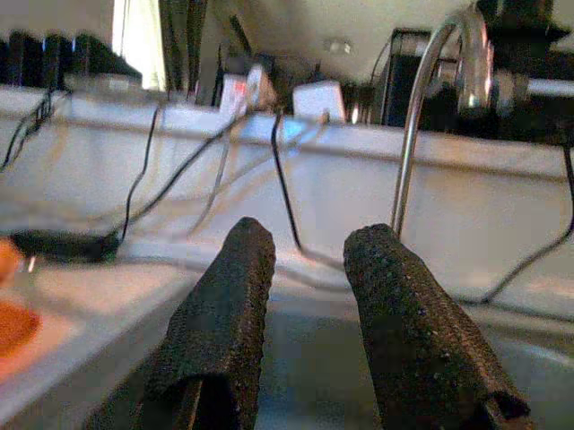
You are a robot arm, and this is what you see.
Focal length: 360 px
1. the camera and the spot at column 407, row 270 more than 14 cm apart?
No
2. the camera and the spot at column 76, row 346 more than 40 cm apart?
No
3. the camera and the spot at column 480, row 341 more than 10 cm apart?
No
4. the camera and the spot at column 67, row 171 more than 20 cm apart?
Yes
5. the camera and the spot at column 343, row 170 more than 70 cm apart?
No
